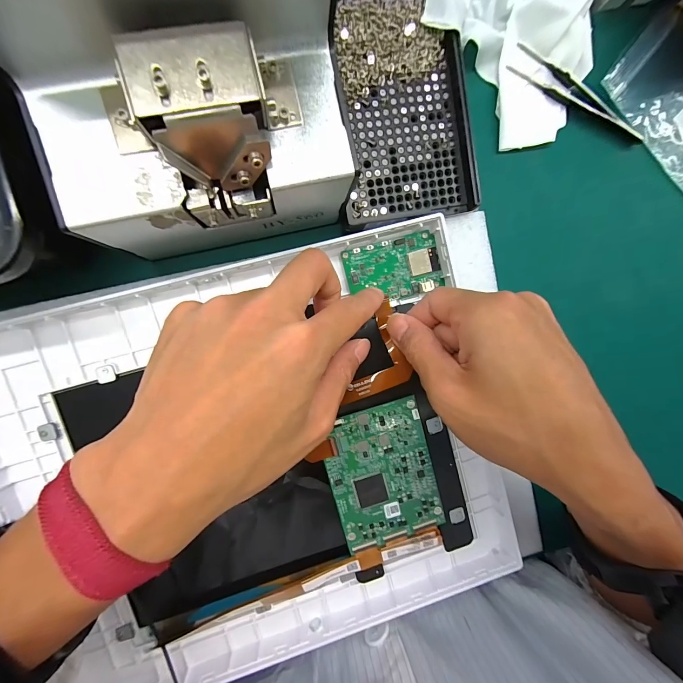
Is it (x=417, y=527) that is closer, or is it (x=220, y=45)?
(x=220, y=45)

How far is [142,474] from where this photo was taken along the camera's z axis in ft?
0.393

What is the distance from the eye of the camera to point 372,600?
0.752ft

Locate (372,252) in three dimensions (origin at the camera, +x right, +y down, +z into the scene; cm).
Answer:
(2.0, -5.9, 21.1)

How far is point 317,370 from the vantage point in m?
0.139

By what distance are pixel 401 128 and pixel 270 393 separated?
18.9 cm

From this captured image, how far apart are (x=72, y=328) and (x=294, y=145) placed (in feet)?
0.567

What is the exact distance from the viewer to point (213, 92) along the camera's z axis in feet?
0.367

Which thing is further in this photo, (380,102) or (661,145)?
(661,145)

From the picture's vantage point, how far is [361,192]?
0.681 feet

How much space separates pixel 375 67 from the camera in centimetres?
20.0

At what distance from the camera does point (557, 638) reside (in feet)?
0.672

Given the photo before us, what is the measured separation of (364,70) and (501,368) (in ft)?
0.645

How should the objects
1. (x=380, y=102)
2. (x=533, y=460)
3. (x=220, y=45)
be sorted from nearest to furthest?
(x=220, y=45), (x=533, y=460), (x=380, y=102)

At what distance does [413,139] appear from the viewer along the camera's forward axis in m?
0.209

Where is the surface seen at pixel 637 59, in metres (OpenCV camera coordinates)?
(0.212, -0.202, 0.230)

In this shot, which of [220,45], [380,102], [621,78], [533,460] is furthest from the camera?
[621,78]

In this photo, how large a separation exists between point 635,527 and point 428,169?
0.220 m

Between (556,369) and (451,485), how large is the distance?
0.129 metres

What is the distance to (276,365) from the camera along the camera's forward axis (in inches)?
5.08

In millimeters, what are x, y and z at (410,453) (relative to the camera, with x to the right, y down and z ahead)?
(47, 76, 219)

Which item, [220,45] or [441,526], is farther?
[441,526]

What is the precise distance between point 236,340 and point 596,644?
0.263 meters
